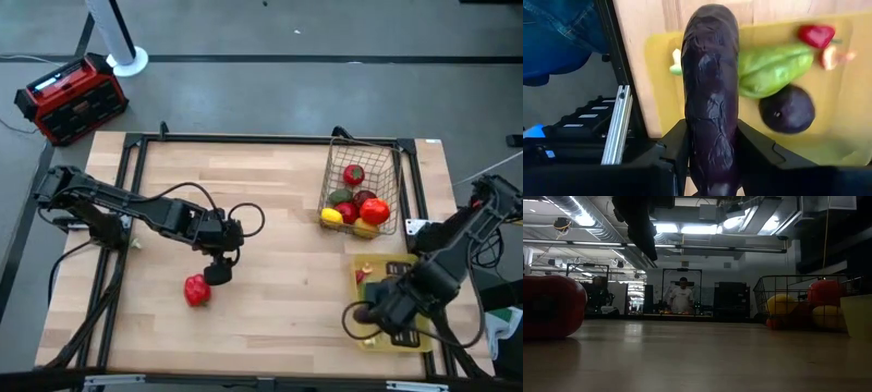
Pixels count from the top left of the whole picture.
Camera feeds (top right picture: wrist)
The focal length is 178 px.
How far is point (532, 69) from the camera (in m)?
0.47
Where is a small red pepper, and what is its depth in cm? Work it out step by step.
Position in the image: (816, 35)
Edges: (816, 25), (816, 48)
Size in the image = 48 - 25 = 23 px
Real size ≈ 2.7 cm
Depth = focal length * real size / size in the image = 178 * 2.7 / 23 = 20.9 cm
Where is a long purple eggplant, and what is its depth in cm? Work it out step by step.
Position in the image: (710, 93)
Edges: (685, 100), (738, 99)
Size in the image = sqrt((738 - 685)^2 + (100 - 99)^2) = 53 px
Real size ≈ 2.7 cm
Depth = focal length * real size / size in the image = 178 * 2.7 / 53 = 9.1 cm
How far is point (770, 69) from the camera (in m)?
0.21
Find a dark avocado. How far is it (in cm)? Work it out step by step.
Position in the image: (787, 108)
Edges: (766, 124), (810, 100)
Size in the image = sqrt((810 - 766)^2 + (124 - 100)^2) = 50 px
Real size ≈ 6.8 cm
Depth = focal length * real size / size in the image = 178 * 6.8 / 50 = 24.2 cm
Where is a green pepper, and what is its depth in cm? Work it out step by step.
Position in the image: (775, 62)
Edges: (773, 46), (778, 90)
Size in the image = sqrt((778 - 773)^2 + (90 - 46)^2) = 44 px
Real size ≈ 5.4 cm
Depth = focal length * real size / size in the image = 178 * 5.4 / 44 = 21.8 cm
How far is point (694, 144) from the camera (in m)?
0.09
